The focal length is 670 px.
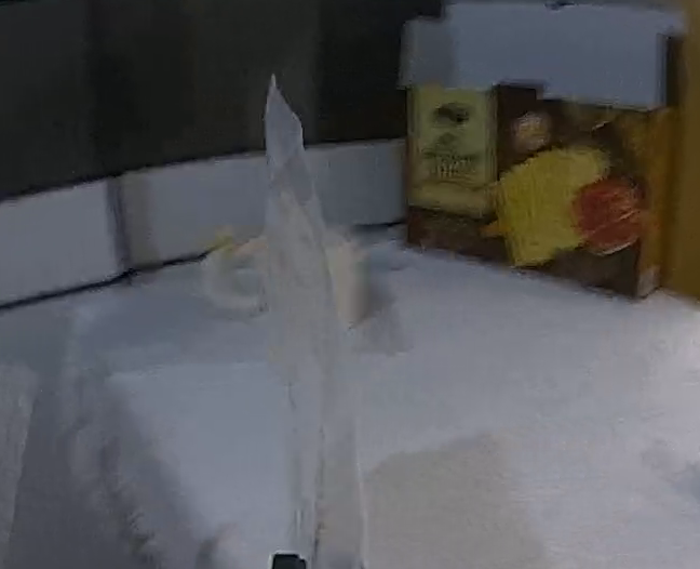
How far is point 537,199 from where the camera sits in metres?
0.74

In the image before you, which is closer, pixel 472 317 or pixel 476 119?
pixel 472 317

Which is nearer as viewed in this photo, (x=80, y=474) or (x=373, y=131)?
(x=80, y=474)

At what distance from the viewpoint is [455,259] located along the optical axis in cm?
83.2

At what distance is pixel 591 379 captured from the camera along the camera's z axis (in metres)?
0.51

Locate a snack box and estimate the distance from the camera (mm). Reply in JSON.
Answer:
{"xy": [540, 192], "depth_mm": 733}

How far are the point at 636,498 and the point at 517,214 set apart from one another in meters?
0.45

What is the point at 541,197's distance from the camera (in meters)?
0.73

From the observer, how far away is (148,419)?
0.46 meters

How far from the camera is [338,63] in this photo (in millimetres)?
902

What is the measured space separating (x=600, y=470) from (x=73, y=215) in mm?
640

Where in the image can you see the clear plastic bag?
[313, 343]

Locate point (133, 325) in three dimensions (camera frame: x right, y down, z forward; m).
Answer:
(-0.217, 0.037, 0.641)

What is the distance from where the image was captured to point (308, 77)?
88.6 centimetres

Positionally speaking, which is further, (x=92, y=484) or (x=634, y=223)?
(x=92, y=484)

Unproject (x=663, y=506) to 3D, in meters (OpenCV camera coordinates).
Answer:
(0.191, 0.125, 0.349)

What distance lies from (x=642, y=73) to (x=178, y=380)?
56.3 cm

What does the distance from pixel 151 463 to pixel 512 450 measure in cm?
24.3

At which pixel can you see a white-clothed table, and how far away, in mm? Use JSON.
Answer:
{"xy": [681, 516], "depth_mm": 338}

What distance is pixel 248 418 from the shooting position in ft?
1.51
